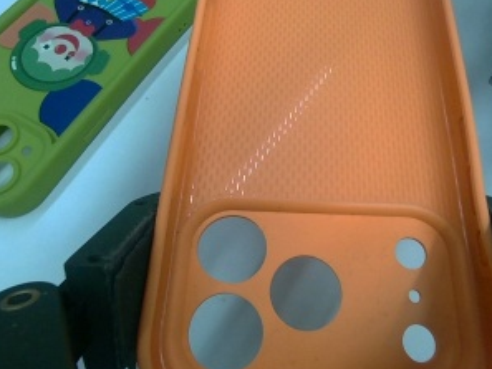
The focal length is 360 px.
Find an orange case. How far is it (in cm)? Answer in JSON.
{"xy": [325, 146], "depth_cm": 8.6}
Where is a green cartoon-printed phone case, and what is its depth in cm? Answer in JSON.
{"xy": [35, 85], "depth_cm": 16.5}
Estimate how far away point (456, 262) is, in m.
0.08
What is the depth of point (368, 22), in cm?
10.1
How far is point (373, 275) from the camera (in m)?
0.07
